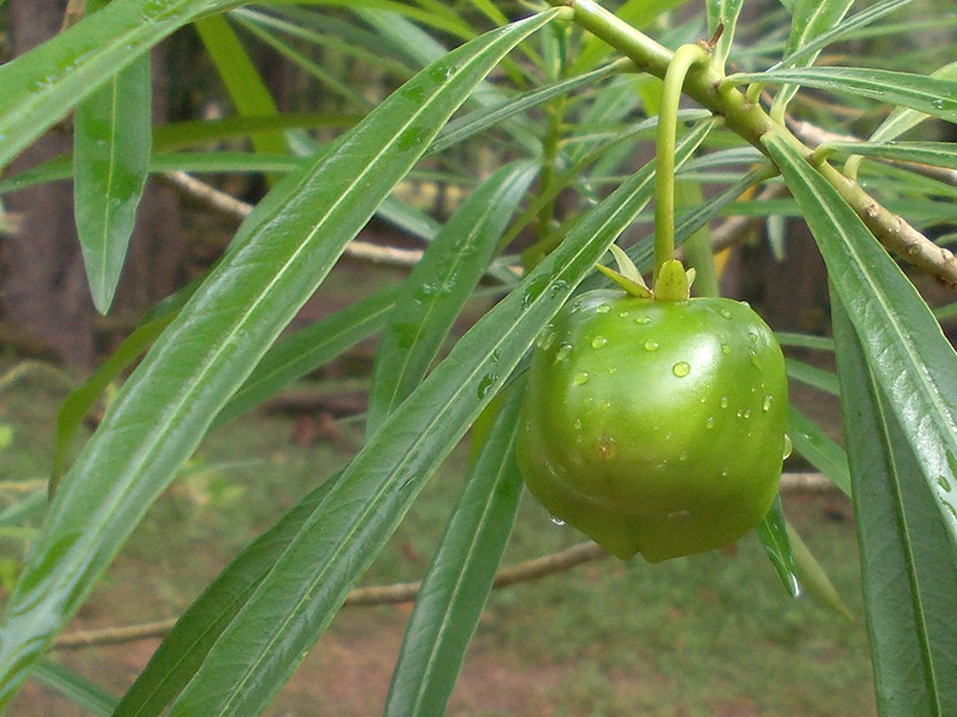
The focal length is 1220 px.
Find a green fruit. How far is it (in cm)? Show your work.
Location: (654, 424)
Edges: (526, 400), (786, 442)
Size in the image = √((786 - 526)² + (442 - 400)²) = 263 px
Physical size ≈ 3.6 cm
Depth = focal length · physical size / size in the image = 1220 · 3.6 / 263 = 16.7 cm
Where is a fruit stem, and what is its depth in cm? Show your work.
Location: (668, 146)
Edges: (652, 284), (680, 46)
Size in the image = √((680 - 652)² + (284 - 46)²) = 240 px
Physical size ≈ 3.5 cm
Depth = focal length · physical size / size in the image = 1220 · 3.5 / 240 = 17.8 cm
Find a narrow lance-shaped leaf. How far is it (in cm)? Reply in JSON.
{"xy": [342, 548], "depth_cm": 16.5}
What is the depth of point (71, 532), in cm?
13.2
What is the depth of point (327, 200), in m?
0.160
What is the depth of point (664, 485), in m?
0.162
